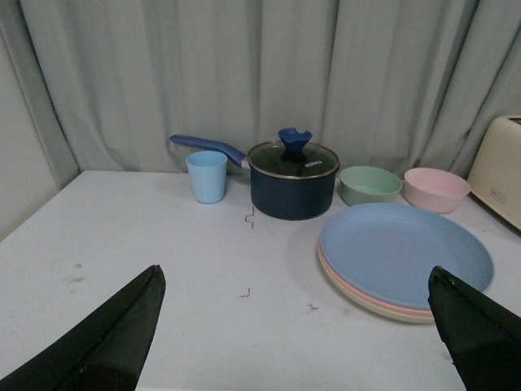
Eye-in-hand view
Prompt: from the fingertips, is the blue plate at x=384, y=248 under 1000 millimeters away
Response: yes

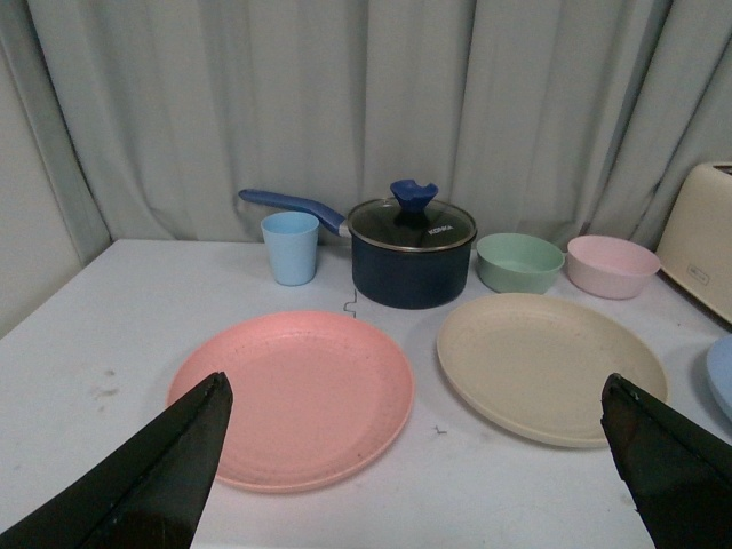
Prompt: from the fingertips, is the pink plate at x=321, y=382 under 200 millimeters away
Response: no

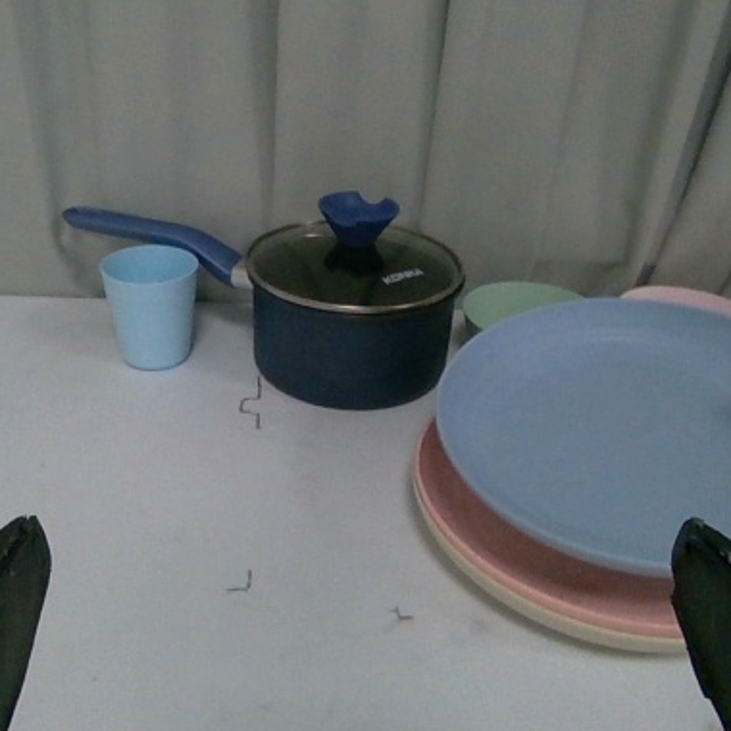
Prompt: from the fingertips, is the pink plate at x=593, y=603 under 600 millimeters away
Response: yes

